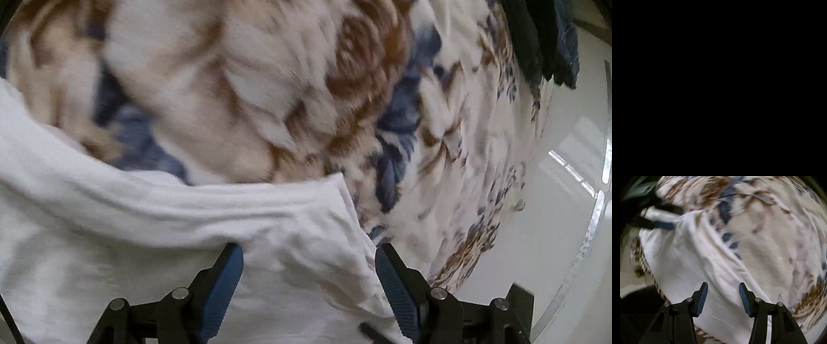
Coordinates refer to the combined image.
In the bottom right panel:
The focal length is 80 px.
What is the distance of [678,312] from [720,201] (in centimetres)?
23.0

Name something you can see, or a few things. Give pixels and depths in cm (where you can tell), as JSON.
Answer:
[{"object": "pants", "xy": [692, 266]}, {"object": "blanket", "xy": [768, 240], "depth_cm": 13.3}]

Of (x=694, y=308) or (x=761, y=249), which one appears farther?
(x=761, y=249)

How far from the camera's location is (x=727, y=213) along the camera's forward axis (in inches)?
5.97

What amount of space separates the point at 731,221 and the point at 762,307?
0.527 feet

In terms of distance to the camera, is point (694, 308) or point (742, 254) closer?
point (694, 308)

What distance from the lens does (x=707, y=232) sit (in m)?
0.160

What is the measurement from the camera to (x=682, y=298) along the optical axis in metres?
0.182

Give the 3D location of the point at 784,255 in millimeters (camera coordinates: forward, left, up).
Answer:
(125, -126, 18)

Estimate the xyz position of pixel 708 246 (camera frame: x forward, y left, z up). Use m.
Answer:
(0.158, 0.029, 0.036)

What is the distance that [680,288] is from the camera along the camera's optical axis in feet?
0.597

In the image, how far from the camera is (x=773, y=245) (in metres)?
0.131

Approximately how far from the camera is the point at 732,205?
14.6 cm

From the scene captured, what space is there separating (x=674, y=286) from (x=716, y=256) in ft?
0.492

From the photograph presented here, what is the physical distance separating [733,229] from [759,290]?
0.132 m

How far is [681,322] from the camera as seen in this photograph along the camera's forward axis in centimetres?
4.5

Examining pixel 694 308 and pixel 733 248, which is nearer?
pixel 694 308

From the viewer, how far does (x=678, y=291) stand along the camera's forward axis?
0.604ft
